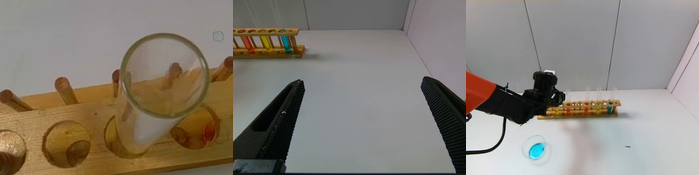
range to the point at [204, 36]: 28.6 centimetres
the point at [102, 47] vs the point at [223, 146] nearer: The point at [223, 146]
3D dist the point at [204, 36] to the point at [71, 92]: 12.8 centimetres
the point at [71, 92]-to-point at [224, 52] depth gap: 7.6 centimetres
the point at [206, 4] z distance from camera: 29.2 centimetres
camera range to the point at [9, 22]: 29.3 centimetres
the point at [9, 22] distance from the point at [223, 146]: 19.4 centimetres
